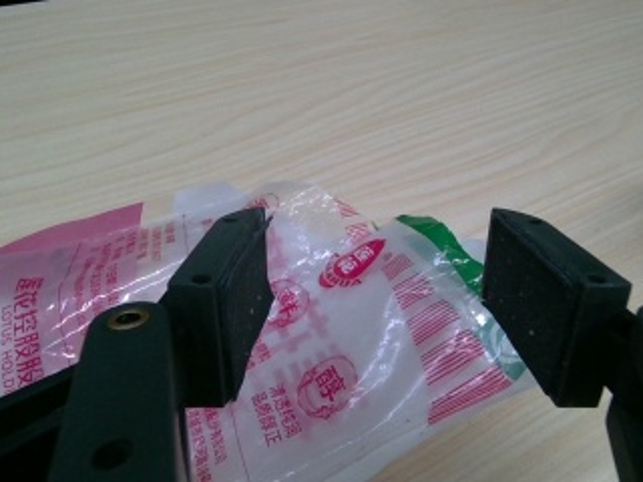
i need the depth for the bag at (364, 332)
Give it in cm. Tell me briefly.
13.3 cm from the camera.
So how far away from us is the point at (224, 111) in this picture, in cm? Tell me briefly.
About 28.0 cm from the camera.
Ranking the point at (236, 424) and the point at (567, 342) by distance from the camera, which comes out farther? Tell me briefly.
Looks like the point at (236, 424).
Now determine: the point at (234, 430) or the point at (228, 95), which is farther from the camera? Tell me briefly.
The point at (228, 95), I'd say.
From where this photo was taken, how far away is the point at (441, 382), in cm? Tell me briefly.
About 11.8 cm from the camera.
